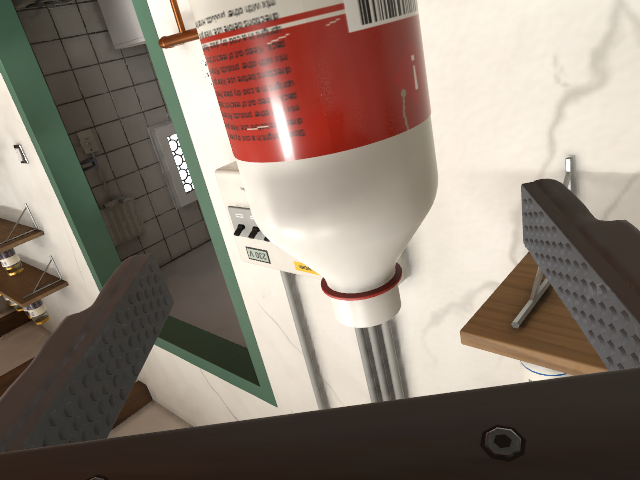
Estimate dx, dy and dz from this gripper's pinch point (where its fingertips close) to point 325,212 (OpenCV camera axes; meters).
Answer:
(-0.002, -0.012, 0.023)

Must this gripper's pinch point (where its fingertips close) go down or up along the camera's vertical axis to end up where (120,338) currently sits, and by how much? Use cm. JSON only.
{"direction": "down", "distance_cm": 2.3}

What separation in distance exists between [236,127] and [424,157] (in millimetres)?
69

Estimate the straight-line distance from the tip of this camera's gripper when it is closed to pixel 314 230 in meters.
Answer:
0.028

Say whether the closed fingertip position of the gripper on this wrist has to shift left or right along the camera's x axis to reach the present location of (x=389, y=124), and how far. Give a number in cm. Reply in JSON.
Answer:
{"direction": "right", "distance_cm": 1.9}

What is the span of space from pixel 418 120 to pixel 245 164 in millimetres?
65

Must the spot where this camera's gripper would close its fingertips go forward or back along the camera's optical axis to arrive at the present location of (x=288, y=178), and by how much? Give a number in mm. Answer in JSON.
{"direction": "forward", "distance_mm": 21}

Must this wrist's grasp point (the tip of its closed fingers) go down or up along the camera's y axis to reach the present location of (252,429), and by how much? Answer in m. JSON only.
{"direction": "down", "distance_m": 0.023}

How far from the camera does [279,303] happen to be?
134.3 cm

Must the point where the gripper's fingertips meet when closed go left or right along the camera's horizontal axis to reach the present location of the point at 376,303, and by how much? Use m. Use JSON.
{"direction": "right", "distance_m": 0.020}

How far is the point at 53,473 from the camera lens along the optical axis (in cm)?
6.6

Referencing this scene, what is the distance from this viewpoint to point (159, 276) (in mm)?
155

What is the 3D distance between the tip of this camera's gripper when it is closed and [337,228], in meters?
0.026

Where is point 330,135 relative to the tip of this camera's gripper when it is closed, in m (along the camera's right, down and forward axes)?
(-0.001, -0.037, 0.011)

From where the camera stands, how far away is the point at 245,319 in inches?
59.33

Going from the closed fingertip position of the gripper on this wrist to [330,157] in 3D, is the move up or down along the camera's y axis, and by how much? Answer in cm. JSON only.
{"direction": "up", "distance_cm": 3.0}

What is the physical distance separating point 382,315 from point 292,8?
0.428 feet

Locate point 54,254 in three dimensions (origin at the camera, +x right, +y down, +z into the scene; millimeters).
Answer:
(-1376, 75, 2584)

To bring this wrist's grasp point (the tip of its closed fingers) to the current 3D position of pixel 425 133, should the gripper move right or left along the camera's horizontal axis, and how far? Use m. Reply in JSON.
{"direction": "right", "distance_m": 0.034}

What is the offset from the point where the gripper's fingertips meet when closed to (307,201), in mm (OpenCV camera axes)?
(-9, -16, 22)
